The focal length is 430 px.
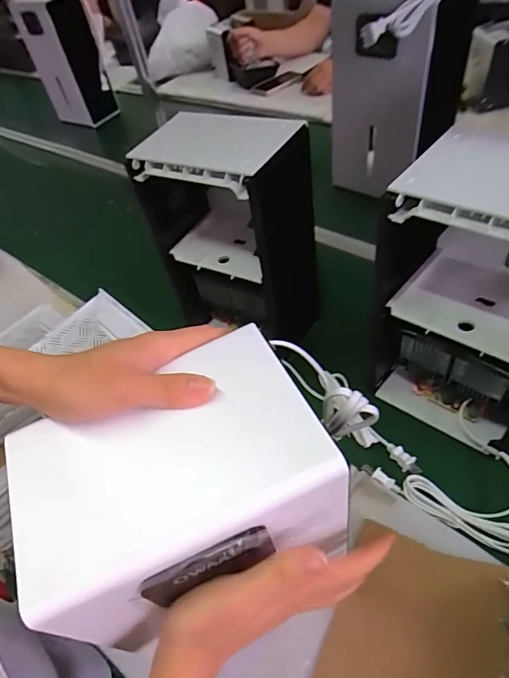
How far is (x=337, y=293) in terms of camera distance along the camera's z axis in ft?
2.700

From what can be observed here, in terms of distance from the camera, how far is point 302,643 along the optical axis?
1.423 feet

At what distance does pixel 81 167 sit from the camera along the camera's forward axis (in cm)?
149.5

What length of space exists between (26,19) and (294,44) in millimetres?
902

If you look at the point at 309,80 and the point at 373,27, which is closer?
the point at 373,27

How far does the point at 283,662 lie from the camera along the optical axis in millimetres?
427

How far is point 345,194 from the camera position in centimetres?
115.2

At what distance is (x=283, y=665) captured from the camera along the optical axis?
426mm

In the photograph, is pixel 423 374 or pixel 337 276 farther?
pixel 337 276

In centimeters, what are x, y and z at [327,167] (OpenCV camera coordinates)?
(19.1, -44.3, 123.9)

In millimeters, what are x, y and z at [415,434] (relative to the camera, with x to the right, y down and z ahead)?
(248, 151, 663)

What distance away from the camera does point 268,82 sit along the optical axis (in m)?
1.561

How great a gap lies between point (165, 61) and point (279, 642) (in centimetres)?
193.2

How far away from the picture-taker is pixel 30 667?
24.1 centimetres

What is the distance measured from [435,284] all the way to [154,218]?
1.356 feet

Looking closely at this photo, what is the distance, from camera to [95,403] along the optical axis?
0.270 m

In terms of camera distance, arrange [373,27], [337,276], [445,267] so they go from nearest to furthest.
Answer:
[445,267] → [373,27] → [337,276]

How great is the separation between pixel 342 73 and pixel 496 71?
1.480ft

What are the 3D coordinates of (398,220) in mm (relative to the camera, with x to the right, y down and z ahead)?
(142, -114, 461)

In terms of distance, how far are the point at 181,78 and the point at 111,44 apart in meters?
0.690

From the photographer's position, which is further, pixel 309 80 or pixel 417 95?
pixel 309 80

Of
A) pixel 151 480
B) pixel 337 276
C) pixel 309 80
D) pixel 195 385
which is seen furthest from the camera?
pixel 309 80

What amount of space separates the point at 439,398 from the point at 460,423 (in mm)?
47
